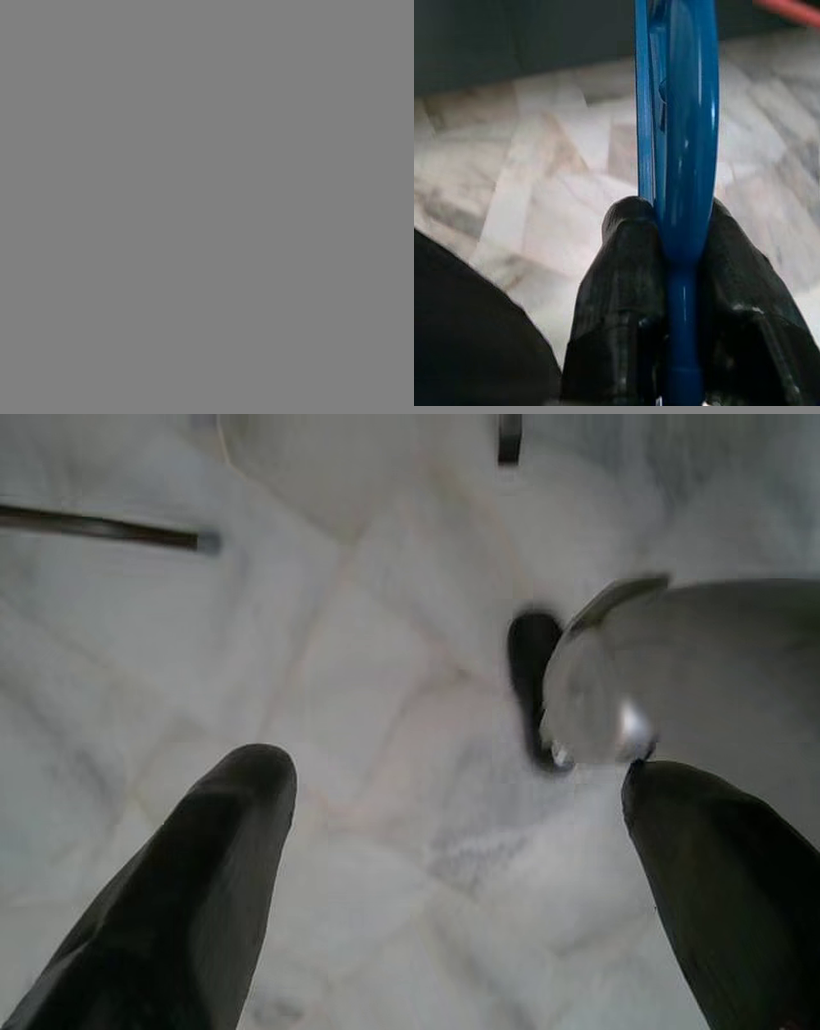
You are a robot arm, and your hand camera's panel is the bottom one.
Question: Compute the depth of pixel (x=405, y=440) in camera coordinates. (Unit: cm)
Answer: 56.3 cm.

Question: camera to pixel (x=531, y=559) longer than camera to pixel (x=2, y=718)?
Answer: No.

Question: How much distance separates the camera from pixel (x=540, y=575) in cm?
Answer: 58.4 cm.

